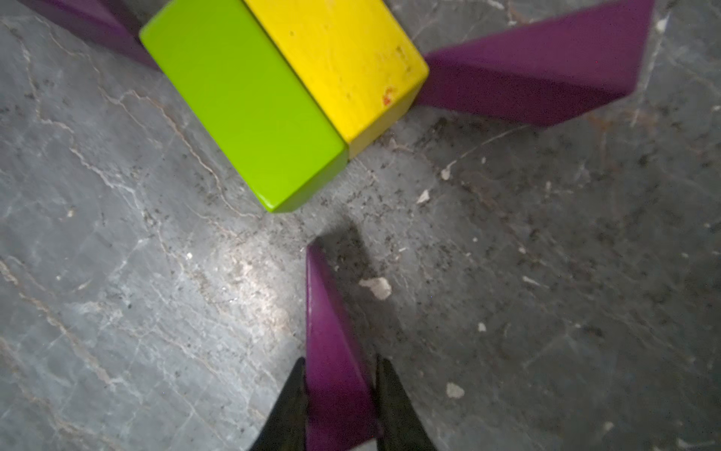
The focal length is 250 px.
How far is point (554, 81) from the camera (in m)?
0.071
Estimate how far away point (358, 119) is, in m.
0.071
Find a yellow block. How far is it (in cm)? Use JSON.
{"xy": [346, 47], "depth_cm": 7.0}
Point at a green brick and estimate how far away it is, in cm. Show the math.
Position in the image: (206, 41)
Edge pixels: (204, 126), (288, 64)
Size in pixels = sqrt((288 - 204)^2 + (126 - 64)^2) = 104 px
True size ≈ 2.9 cm
Depth = focal length * true size / size in pixels = 250 * 2.9 / 104 = 7.0 cm
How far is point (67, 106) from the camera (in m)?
0.101
